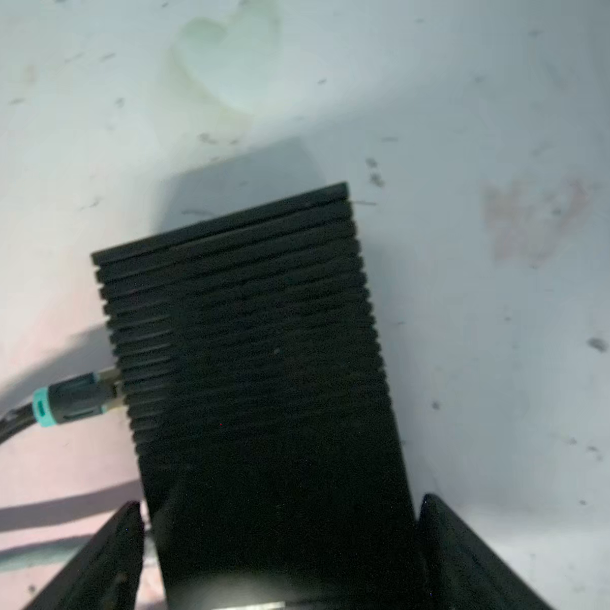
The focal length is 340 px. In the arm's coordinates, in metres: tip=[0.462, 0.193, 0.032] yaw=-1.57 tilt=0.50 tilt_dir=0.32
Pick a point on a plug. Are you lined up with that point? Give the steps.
Plug: pixel (75, 404)
Spot straight below the gripper: (280, 489)
Gap right in the image ≈ -0.057 m
Gap up in the image ≈ 0.028 m
Image right, in the arm's axes = (cos(yaw), sin(yaw)) = (cos(-1.57), sin(-1.57)) = (0.001, -1.000)
Image up, in the arm's axes = (-sin(yaw), cos(yaw)) = (1.000, 0.001)
Move = gap right × image right + gap up × image up = -0.057 × (0.001, -1.000) + 0.028 × (1.000, 0.001) = (0.028, 0.057) m
Target = tip + move = (0.462, 0.193) + (0.028, 0.057) = (0.490, 0.250) m
Distance to move = √(0.028² + 0.057²) = 0.064 m
Lined up (within 0.02 m)? 0.064 ≥ 0.02, so no
